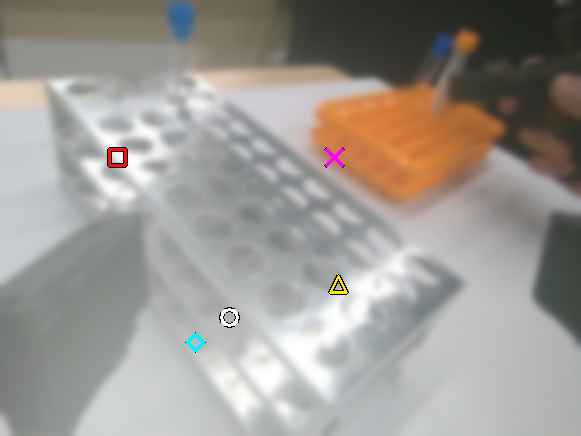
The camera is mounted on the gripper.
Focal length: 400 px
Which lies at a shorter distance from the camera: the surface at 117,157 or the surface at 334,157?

the surface at 117,157

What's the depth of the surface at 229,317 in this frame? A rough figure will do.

0.17m

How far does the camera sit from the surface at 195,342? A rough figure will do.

0.20m

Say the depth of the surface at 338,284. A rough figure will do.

0.16m

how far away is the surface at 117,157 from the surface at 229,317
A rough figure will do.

0.10m

